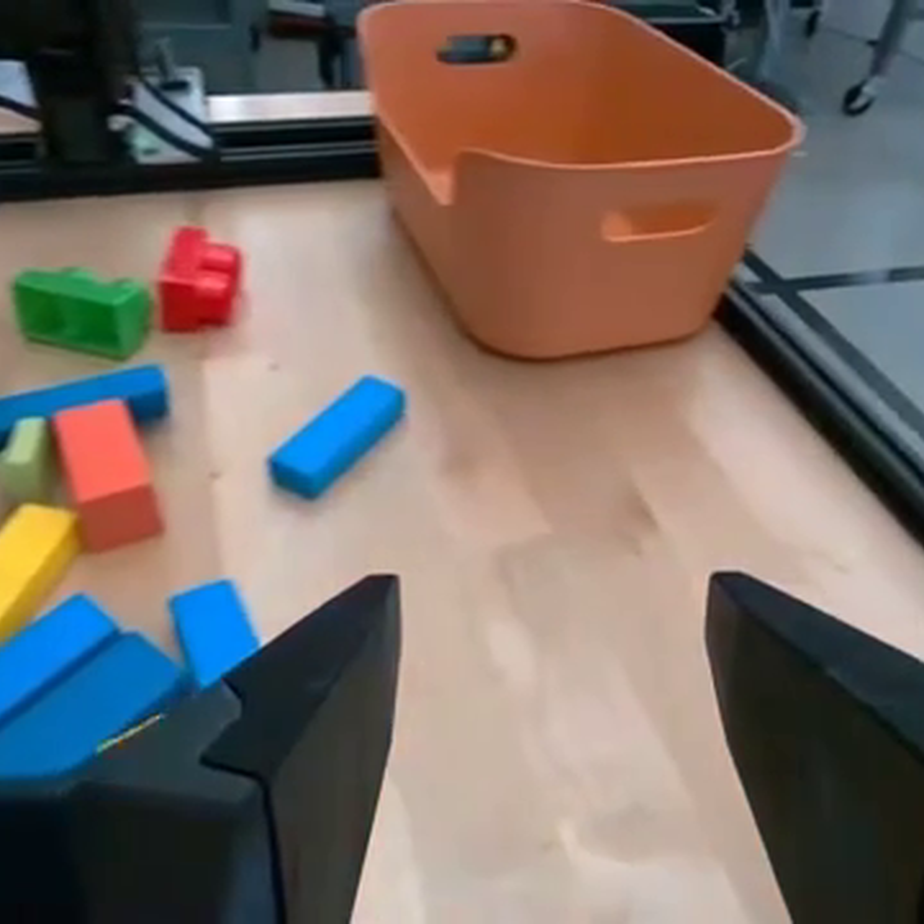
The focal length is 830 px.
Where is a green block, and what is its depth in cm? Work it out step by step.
Location: (83, 311)
Edges: (13, 297), (147, 324)
Size in pixels = √((147 - 13)² + (324 - 297)²) = 137 px
Real size ≈ 6.8 cm
Depth = focal length · real size / size in pixels = 830 · 6.8 / 137 = 41.2 cm
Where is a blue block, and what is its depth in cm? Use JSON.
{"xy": [355, 422], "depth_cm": 38.9}
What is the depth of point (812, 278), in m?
2.253
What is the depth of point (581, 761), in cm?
28.6
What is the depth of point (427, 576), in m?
0.342
